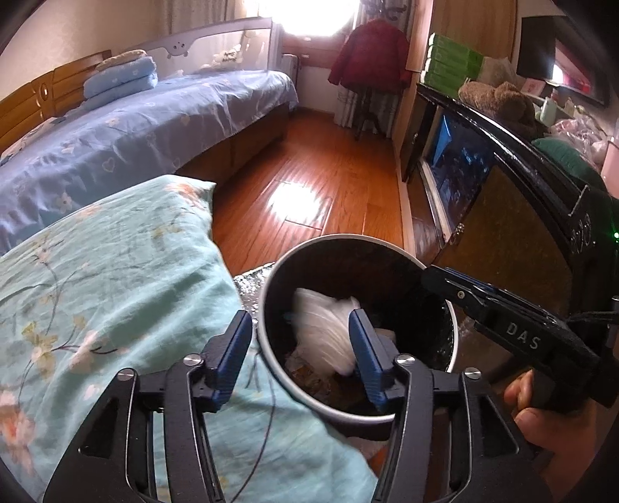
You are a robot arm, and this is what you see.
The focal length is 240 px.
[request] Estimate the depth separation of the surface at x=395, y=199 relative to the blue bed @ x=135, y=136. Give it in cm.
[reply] Roughly 76.1 cm.
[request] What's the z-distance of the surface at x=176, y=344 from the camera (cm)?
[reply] Roughly 14.6 cm.
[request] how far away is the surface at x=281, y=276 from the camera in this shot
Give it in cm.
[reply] Roughly 23.3 cm.
